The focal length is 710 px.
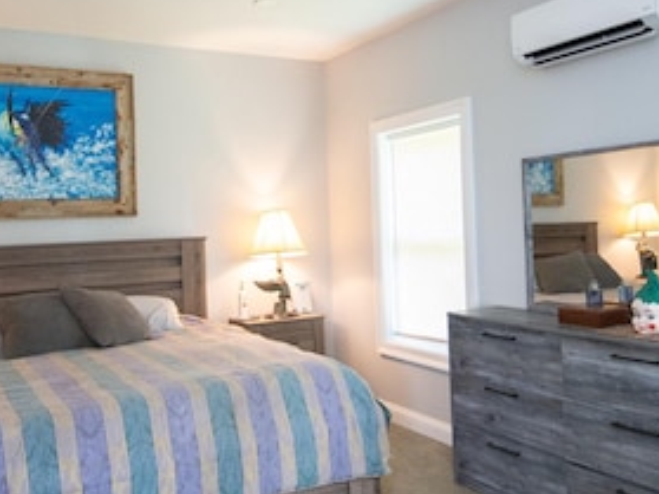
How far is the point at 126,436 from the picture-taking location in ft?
8.30

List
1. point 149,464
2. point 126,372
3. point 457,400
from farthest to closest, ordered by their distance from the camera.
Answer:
point 457,400, point 126,372, point 149,464

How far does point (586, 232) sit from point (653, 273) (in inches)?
18.8

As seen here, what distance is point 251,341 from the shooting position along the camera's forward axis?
12.0ft

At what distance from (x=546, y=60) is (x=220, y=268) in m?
2.64

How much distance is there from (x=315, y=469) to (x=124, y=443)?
2.54ft

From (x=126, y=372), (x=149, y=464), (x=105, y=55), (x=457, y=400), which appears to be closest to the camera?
(x=149, y=464)

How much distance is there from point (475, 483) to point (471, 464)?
0.29ft

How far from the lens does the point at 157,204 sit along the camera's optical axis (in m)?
4.75

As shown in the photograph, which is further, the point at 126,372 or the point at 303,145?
the point at 303,145

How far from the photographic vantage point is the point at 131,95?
15.1ft

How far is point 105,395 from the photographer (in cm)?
264

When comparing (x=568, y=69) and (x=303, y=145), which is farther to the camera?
(x=303, y=145)

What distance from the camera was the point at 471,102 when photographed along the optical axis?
394cm

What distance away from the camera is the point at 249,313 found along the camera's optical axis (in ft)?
16.5

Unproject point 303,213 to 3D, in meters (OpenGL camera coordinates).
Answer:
(-0.19, 0.25, -5.25)

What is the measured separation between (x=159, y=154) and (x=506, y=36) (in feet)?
7.81

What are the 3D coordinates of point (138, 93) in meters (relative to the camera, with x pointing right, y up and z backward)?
(-1.26, 1.02, -4.68)

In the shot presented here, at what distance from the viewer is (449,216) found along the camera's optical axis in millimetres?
4367

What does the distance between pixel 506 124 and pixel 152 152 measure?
92.0 inches

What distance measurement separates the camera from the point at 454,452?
3593mm

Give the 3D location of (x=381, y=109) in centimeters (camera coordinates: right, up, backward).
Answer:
(35, 92, -470)
